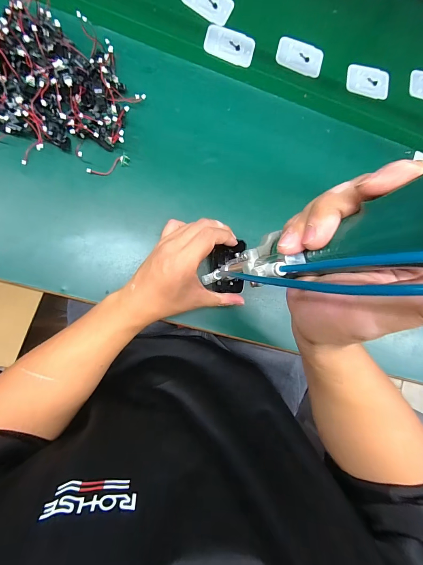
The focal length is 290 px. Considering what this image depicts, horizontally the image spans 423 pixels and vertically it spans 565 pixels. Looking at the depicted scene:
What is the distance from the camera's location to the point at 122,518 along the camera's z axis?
191 millimetres

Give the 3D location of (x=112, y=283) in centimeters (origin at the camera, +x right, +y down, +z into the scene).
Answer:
(-13.0, 0.1, 38.0)

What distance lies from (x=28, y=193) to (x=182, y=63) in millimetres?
264

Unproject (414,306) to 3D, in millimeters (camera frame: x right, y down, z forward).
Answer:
(92, 11, 131)

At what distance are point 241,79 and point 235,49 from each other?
0.044 metres

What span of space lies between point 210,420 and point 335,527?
135 millimetres

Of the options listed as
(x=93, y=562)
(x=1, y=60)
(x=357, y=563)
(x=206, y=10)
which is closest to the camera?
(x=93, y=562)

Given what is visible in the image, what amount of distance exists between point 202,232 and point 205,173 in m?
0.116

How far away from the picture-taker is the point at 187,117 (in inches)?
15.14

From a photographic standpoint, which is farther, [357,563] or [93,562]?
[357,563]

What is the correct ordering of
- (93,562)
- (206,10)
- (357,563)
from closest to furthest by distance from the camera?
(93,562) → (357,563) → (206,10)

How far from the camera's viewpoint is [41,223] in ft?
1.219

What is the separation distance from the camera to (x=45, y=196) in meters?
0.370

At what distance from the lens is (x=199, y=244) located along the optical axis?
0.315 m

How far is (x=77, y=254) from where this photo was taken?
0.375m

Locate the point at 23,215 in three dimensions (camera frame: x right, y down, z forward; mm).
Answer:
(-240, -85, 369)

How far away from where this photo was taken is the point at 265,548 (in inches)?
7.15

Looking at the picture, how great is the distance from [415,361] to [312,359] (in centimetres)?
34.4

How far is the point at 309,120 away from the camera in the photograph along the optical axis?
16.45 inches

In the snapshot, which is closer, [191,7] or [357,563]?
[357,563]

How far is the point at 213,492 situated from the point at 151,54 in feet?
1.593

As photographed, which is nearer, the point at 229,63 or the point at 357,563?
the point at 357,563

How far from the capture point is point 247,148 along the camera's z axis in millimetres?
404
